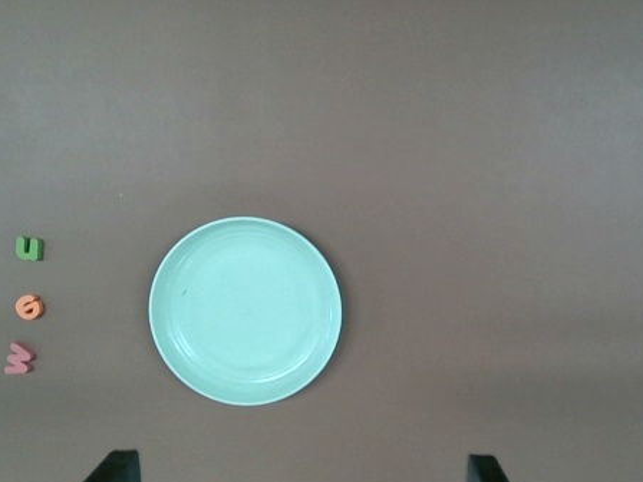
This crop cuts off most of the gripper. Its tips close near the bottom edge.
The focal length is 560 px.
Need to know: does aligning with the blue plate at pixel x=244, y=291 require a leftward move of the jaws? yep
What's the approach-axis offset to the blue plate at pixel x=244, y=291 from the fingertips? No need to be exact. 428 millimeters or so.
